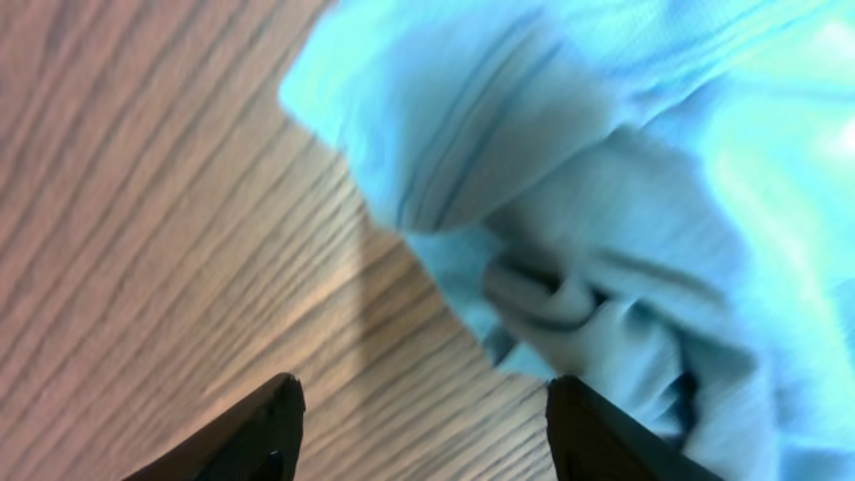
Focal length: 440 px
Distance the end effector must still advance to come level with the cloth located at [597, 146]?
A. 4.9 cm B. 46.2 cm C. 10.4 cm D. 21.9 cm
A
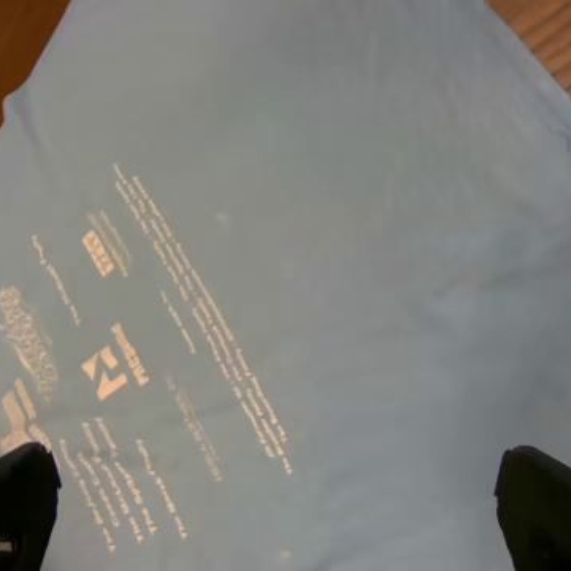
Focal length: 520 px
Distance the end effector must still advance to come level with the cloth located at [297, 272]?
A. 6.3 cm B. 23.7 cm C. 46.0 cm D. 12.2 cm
B
